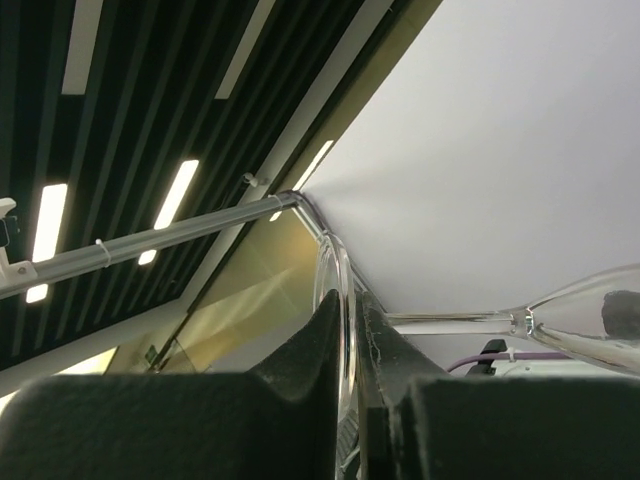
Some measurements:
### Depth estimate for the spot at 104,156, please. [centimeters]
226 cm.

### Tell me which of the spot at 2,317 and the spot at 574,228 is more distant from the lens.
The spot at 2,317.

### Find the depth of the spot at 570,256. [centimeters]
69 cm.

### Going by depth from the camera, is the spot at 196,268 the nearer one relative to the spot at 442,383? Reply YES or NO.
NO.

